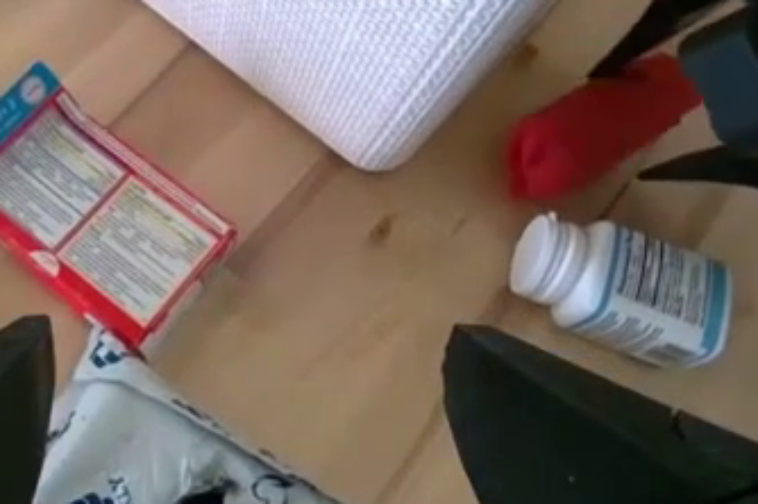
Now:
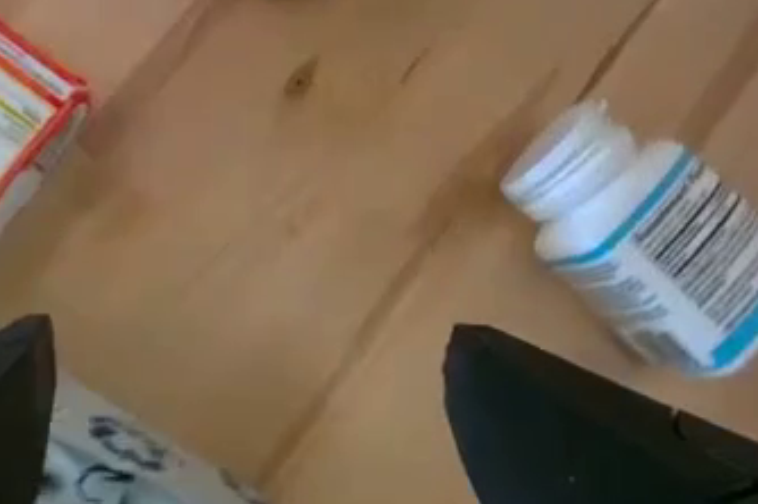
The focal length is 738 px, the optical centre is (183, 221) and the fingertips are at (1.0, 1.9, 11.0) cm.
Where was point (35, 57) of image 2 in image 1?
[202, 205]
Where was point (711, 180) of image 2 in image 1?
[640, 237]
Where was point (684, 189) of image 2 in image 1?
[628, 249]
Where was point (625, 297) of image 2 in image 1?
[630, 331]
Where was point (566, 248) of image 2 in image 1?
[578, 315]
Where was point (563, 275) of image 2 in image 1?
[582, 332]
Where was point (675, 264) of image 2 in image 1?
[649, 297]
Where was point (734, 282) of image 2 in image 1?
[688, 295]
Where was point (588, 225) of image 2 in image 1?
[586, 294]
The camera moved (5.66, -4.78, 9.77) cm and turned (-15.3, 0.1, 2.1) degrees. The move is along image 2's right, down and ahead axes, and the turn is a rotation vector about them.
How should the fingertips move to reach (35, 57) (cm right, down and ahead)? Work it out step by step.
In image 1: (202, 205)
Lens distortion: small
With the camera's turn undone = (202, 205) rotated by (15.3, -0.1, -2.1) degrees = (197, 1)
Parallax in x = 197 − 35 = 162 px
Pixels from centre = 197 − 183 = 14 px
Depth = (focal length × move right − pixels from centre × move ahead) / parallax = (738 × 5.66 − 14 × 9.77) / 162 = (4177.08 − 136.78) / 162 = 4040.3 / 162 = 24.9 cm
Right of the camera = (x − centre x) × depth / focal length = (35 − 183) × 24.9 / 738 = -5.0 cm
Down from the camera = (y − centre y) × depth / focal length = (57 − 221) × 24.9 / 738 = -5.5 cm
From the fingertips = (right, down, depth) − fingertips = (-5.0, -5.5, 24.9) − (1.0, 1.9, 11.0) = (-6.0, -7.4, 13.9) cm
Between the fingers? no
